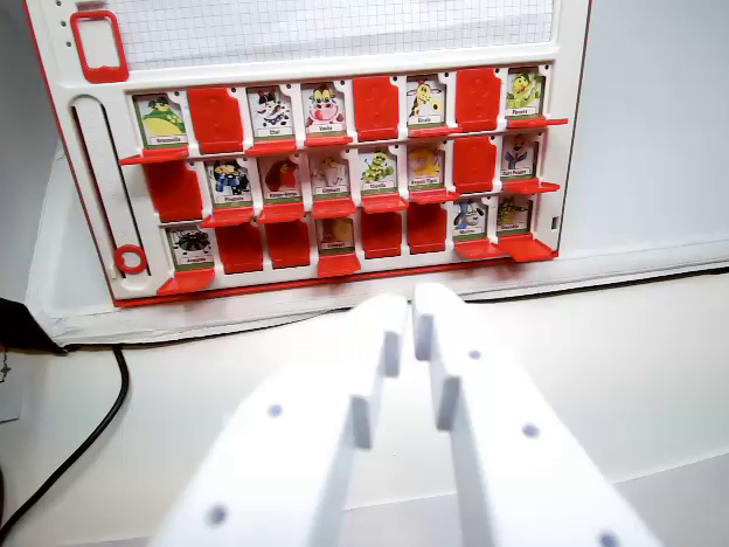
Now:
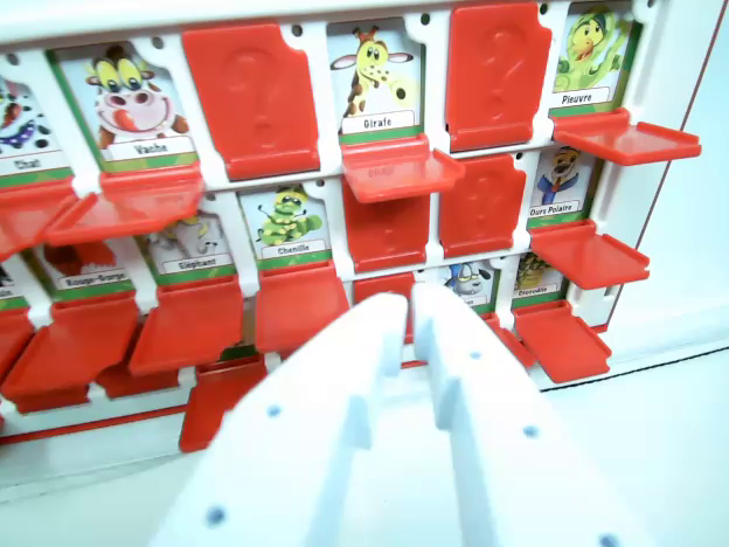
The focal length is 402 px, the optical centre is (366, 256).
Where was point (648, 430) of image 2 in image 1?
[594, 326]
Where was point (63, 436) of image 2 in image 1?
[242, 294]
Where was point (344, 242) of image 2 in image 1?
[404, 180]
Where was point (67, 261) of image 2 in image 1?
[273, 183]
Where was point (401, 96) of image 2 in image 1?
[435, 108]
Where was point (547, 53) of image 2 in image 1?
[500, 88]
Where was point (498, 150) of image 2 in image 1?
[480, 132]
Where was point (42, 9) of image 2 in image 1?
[303, 67]
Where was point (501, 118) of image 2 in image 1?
[481, 117]
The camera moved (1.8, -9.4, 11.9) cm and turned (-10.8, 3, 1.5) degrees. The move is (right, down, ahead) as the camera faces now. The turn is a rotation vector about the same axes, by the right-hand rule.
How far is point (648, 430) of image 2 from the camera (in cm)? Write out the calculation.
Match in image 1: (594, 326)
Lens distortion: small
Corrected for the turn = (594, 326) rotated by (10.8, -3, -1.5) degrees = (565, 243)
Shift in y = 243 - 430 = -187 px
Pixels from centre = 243 - 256 = -13 px
Depth = (focal length * move down - pixels from centre * move ahead) / shift = (402 * (-9.4) - (-13) * 11.9) / (-187) = (-3778.8 - (-154.7)) / (-187) = -3624.1 / (-187) = 19.4 cm
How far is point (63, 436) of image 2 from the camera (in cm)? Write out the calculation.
Match in image 1: (242, 294)
Lens distortion: small
Corrected for the turn = (242, 294) rotated by (10.8, -3, -1.5) degrees = (219, 222)
Shift in y = 222 - 436 = -214 px
Pixels from centre = 222 - 256 = -34 px
Depth = (focal length * move down - pixels from centre * move ahead) / shift = (402 * (-9.4) - (-34) * 11.9) / (-214) = (-3778.8 - (-404.6)) / (-214) = -3374.2 / (-214) = 15.8 cm
